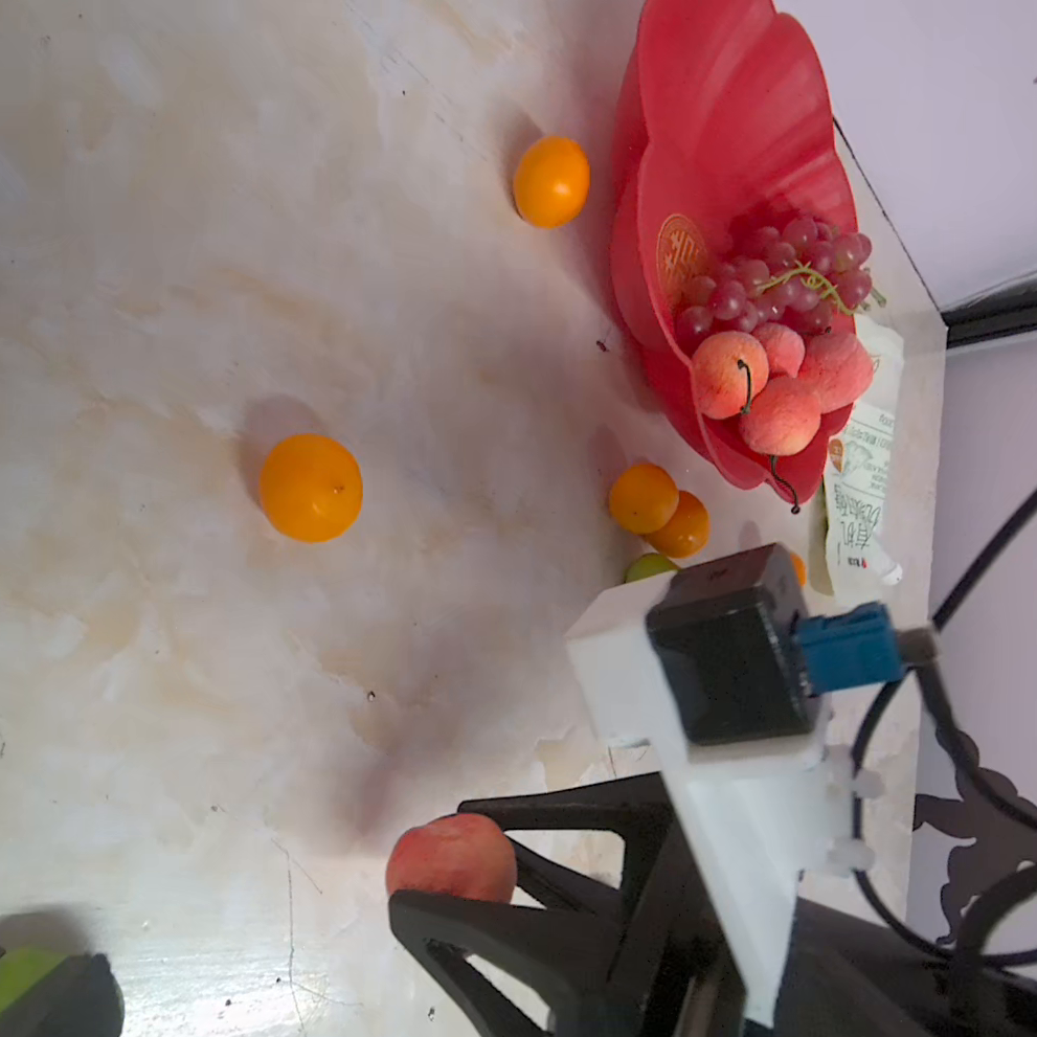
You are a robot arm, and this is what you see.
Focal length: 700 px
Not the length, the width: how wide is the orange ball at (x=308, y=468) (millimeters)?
Approx. 31 millimeters.
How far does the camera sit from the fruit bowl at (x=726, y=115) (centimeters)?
Approx. 40.0 centimeters.
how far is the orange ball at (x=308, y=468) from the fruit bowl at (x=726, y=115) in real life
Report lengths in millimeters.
Approx. 354 millimeters.
